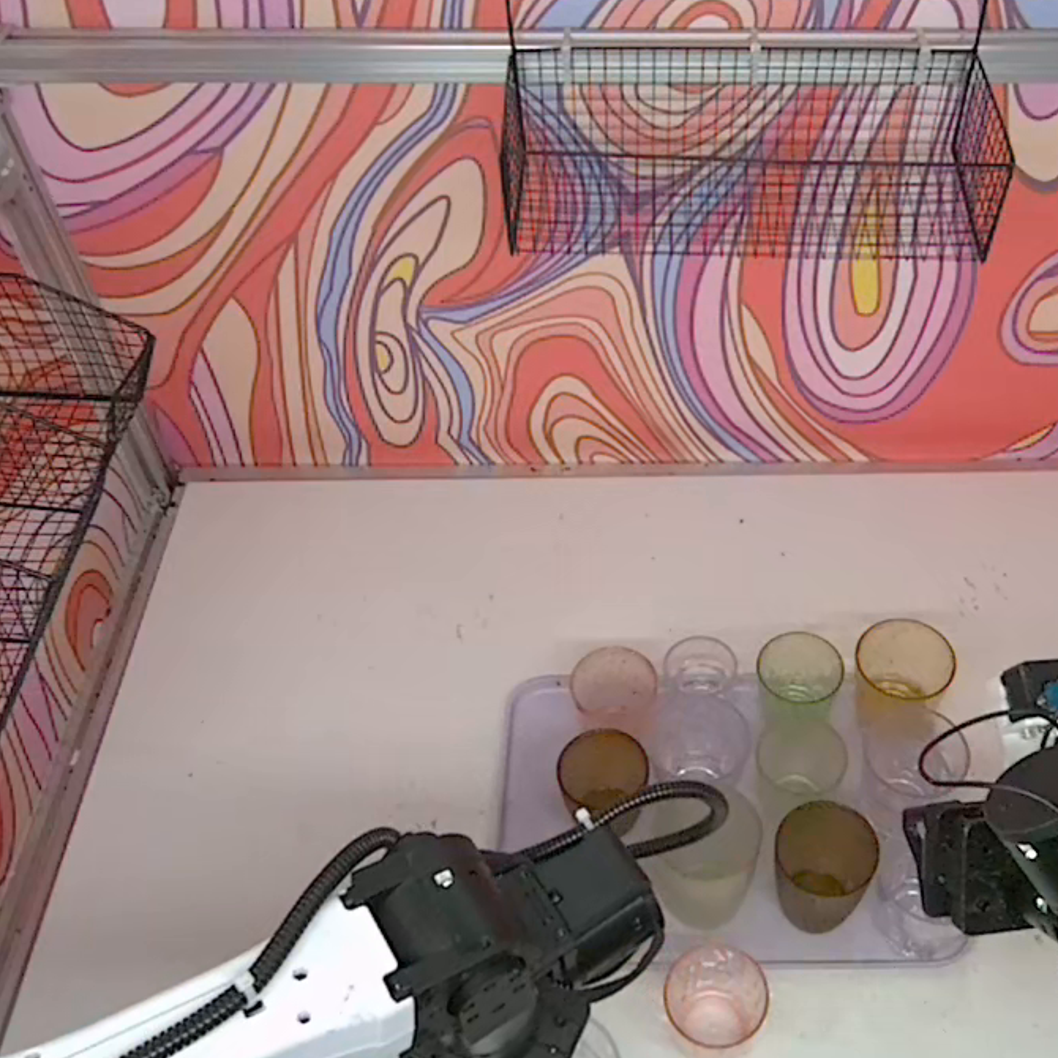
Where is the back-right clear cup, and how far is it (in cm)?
(899, 731), 99.2 cm
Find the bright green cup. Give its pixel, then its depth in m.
(799, 671), 1.031 m
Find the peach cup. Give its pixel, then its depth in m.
(616, 686), 0.992 m
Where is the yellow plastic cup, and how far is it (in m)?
(904, 670), 1.024 m
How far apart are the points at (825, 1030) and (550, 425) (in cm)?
66.4
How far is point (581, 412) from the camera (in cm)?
121.8
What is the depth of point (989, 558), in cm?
116.4
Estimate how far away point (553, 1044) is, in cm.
66.1
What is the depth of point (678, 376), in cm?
118.9
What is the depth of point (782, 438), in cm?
125.2
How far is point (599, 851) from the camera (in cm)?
59.4
